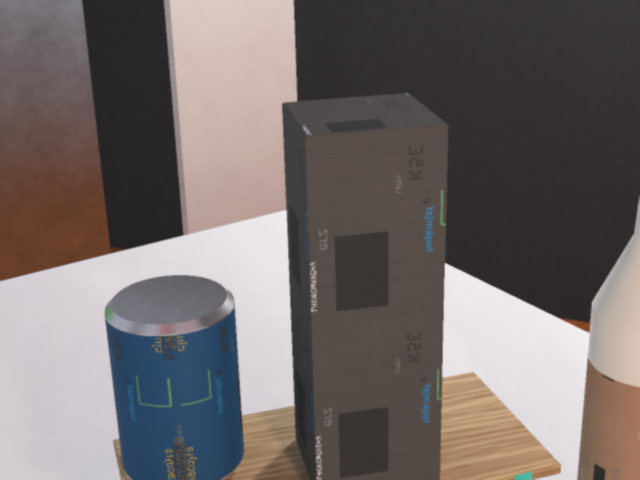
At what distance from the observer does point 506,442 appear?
0.62 meters

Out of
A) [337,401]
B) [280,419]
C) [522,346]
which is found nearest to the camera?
[337,401]

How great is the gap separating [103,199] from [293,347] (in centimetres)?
174.4

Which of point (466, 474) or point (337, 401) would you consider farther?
point (466, 474)

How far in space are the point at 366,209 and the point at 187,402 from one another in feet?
0.50

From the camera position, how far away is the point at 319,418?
544 mm

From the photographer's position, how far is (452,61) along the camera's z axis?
2.75 m

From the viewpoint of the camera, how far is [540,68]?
2.66 metres

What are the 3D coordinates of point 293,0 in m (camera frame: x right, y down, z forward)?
(-0.074, -0.668, 2.761)

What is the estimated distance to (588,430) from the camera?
662 mm

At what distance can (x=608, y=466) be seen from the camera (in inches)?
25.65

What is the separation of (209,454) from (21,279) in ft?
2.21

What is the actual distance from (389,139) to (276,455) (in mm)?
226

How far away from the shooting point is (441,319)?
536 mm

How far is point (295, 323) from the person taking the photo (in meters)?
0.58

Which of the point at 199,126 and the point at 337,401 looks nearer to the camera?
the point at 337,401

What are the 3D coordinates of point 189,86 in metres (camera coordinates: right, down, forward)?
(-0.351, -0.413, 2.662)
